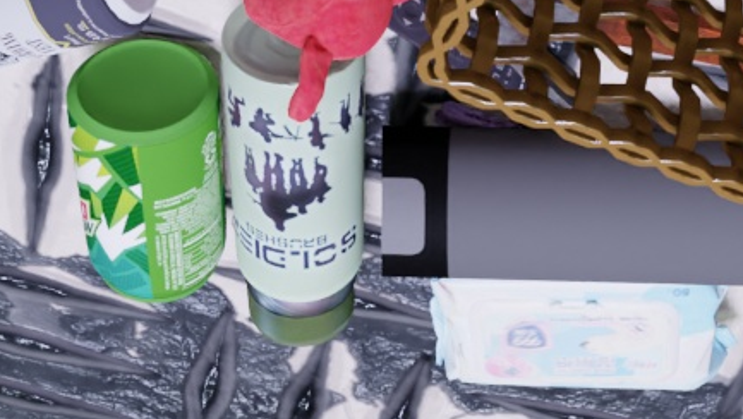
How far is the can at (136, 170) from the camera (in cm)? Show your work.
Edges: (141, 37), (156, 301)
Real size across the line of sight ≈ 15.0 cm
Size in pixels = √((156 − 141)² + (301 − 37)²) = 264 px
Focal length ≈ 1570 px
Depth = focal length × real size ÷ size in pixels = 1570 × 15.0 ÷ 264 = 89.2 cm
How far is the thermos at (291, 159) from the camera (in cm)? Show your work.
Edges: (291, 46), (291, 346)
Real size across the line of sight ≈ 16.9 cm
Size in pixels = 346 − 46 = 300 px
Depth = focal length × real size ÷ size in pixels = 1570 × 16.9 ÷ 300 = 88.4 cm
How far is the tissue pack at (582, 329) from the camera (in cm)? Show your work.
Edges: (434, 332), (733, 338)
Real size across the line of sight ≈ 17.6 cm
Size in pixels = √((733 − 434)² + (338 − 332)²) = 299 px
Depth = focal length × real size ÷ size in pixels = 1570 × 17.6 ÷ 299 = 92.4 cm
